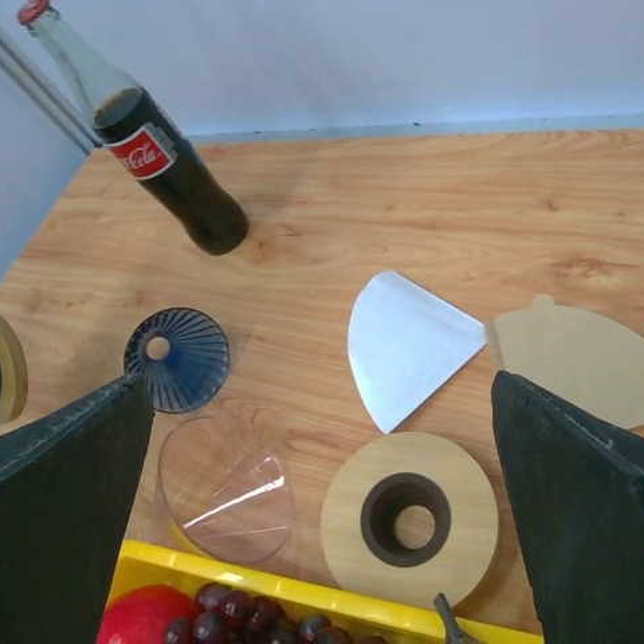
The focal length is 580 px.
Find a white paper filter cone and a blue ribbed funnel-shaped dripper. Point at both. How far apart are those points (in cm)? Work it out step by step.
White paper filter cone: pixel (411, 342), depth ≈ 46.4 cm
Blue ribbed funnel-shaped dripper: pixel (176, 358), depth ≈ 52.9 cm
Gap across the image ≈ 20.6 cm
Depth gap = 52.9 - 46.4 = 6.5 cm
Distance = sqrt(gap across the image^2 + depth gap^2) = sqrt(20.6^2 + 6.5^2) = 21.6 cm
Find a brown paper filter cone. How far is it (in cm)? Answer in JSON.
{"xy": [592, 362], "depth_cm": 39.2}
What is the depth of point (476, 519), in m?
0.358
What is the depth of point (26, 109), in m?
0.849
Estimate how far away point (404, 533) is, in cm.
39.7
